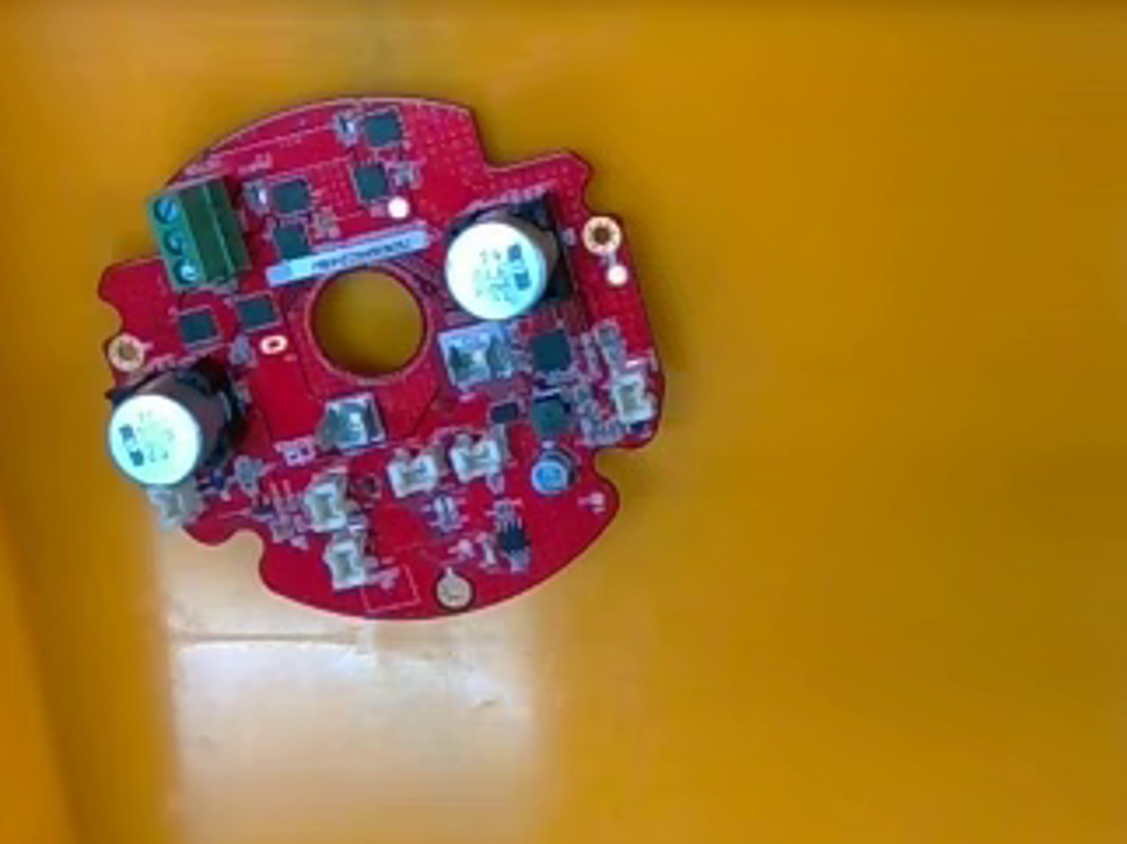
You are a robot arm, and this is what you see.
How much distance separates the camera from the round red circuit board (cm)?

23.4cm or so.

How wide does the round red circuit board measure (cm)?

Around 9.2cm, I'd say.

